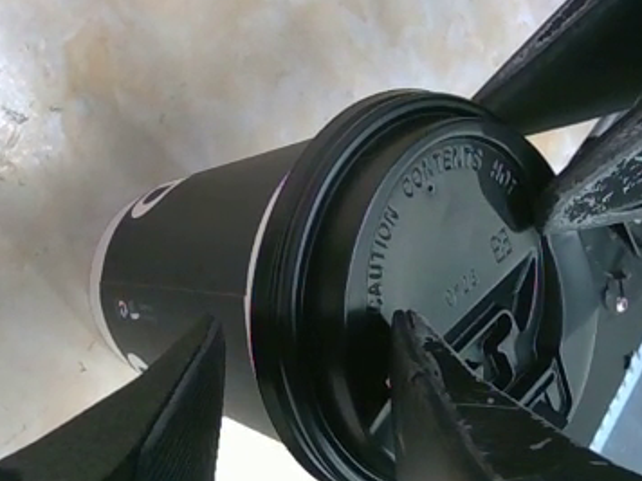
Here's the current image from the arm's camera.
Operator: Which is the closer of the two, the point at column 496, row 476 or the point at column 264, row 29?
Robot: The point at column 496, row 476 is nearer the lens.
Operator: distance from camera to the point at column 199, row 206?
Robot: It's roughly 7.6 in from the lens.
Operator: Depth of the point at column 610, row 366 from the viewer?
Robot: 16.8 in or so.
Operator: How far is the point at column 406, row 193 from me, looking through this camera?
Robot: Its depth is about 6.0 in.
